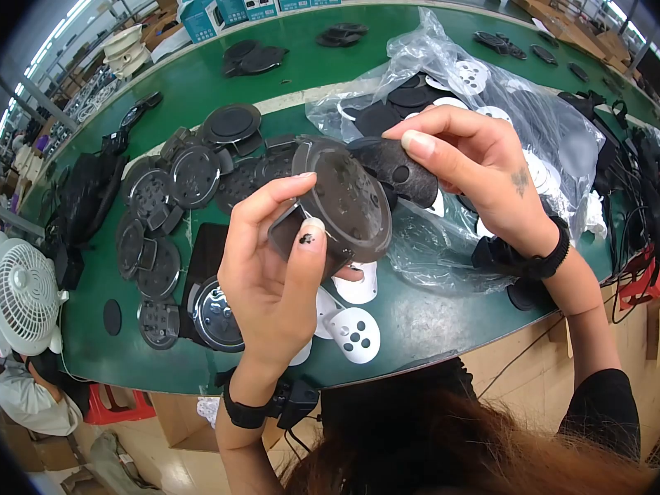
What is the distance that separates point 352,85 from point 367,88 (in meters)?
0.029

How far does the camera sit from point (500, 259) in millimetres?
203

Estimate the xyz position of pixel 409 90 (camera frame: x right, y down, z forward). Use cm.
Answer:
(12.5, -25.5, 33.8)

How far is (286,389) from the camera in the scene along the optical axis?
233mm

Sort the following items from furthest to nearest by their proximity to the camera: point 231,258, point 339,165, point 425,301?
point 425,301 → point 339,165 → point 231,258

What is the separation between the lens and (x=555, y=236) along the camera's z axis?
140 millimetres

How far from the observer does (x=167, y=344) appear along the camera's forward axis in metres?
0.281

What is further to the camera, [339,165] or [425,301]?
[425,301]

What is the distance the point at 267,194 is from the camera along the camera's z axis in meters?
0.121

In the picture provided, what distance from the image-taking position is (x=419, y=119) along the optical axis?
0.424 ft

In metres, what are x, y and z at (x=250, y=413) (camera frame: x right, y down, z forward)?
(-0.076, 0.154, 0.191)

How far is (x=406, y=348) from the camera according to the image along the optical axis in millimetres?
255

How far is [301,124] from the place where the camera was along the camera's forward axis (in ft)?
1.141

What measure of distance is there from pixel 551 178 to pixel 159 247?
1.854 feet

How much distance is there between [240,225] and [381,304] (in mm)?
197

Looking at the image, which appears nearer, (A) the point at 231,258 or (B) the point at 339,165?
(A) the point at 231,258

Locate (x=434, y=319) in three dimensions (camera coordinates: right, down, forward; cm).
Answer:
(11.6, 8.1, 26.0)

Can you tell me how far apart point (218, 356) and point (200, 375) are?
45 mm

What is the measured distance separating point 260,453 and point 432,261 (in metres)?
0.323

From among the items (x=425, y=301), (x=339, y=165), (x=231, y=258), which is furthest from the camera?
(x=425, y=301)

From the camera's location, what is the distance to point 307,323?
0.421 feet

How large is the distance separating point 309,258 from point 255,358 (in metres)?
0.088
